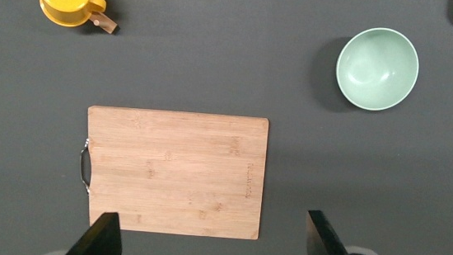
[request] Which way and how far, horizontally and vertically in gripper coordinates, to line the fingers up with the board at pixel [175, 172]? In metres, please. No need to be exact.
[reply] left 0.10 and down 0.09
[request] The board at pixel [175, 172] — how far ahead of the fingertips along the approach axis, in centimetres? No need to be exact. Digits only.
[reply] 43
